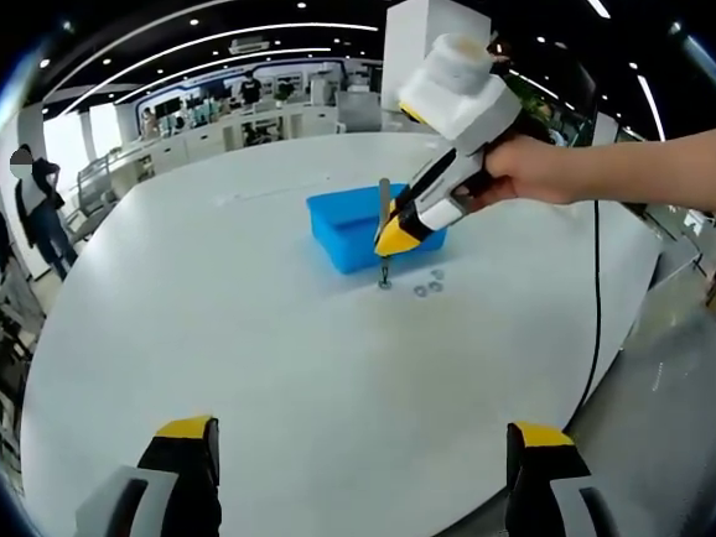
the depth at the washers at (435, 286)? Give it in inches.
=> 11.9
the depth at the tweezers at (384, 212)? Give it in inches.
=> 10.1
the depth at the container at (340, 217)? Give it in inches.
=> 15.1
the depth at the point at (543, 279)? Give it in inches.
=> 12.7
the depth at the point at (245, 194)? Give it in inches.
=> 20.3
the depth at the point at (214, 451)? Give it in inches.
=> 2.9
